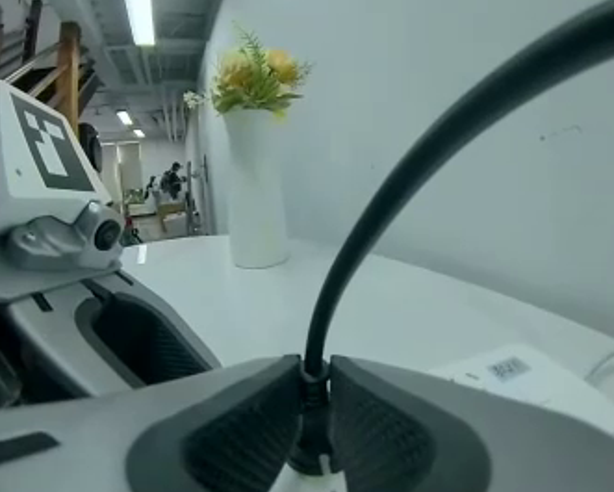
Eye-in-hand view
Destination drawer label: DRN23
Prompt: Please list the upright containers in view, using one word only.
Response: Vase

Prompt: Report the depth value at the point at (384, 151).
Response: The point at (384, 151) lies at roughly 18 in from the camera.

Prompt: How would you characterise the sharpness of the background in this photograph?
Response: The distant background appears soft and lacks fine detail.

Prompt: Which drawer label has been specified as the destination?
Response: The specified destination drawer label is DRN23.

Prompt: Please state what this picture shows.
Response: The picture shows a gripper holding a thick black cable above a white table, on which stands a white vase of yellow flowers, with an indoor workspace in the background.

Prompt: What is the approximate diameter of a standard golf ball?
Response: Approximately 43 millimetres

